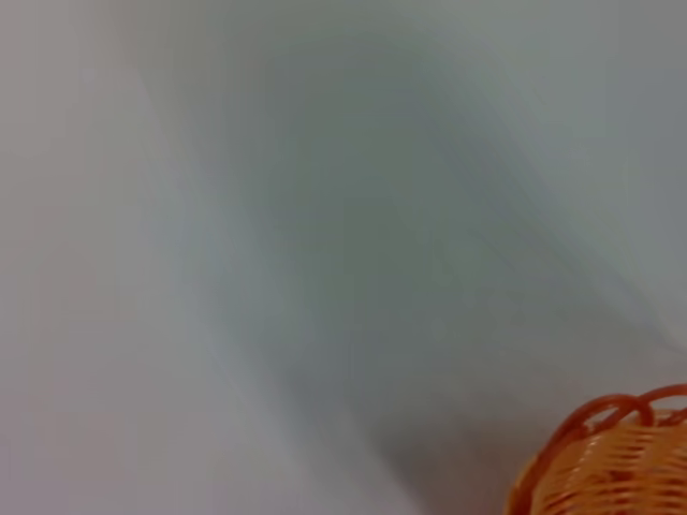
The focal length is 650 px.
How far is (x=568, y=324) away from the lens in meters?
0.256

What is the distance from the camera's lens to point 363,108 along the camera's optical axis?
26.5cm

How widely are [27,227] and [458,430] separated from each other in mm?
164

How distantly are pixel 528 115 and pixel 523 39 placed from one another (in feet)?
0.126

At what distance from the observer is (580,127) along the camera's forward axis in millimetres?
286

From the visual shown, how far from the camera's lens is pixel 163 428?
0.211 metres

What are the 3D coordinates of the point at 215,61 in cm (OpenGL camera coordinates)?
(-4.7, 7.8, -25.7)

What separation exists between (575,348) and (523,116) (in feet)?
0.329

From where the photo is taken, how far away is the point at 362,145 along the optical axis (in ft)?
0.851

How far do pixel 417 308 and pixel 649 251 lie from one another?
107 mm

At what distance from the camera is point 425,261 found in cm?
25.1

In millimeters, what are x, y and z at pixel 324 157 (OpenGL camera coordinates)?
(-5, 40, -254)

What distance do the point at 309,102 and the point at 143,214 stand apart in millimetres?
79

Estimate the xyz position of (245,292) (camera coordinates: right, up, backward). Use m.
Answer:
(-0.032, -0.011, -0.230)

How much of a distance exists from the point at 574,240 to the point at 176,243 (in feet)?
0.517

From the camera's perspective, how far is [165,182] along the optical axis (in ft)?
0.775

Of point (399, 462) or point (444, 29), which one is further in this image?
point (444, 29)

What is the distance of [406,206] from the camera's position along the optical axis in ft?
0.839

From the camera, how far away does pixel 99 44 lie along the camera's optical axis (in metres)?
0.248

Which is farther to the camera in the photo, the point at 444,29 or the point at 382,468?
the point at 444,29
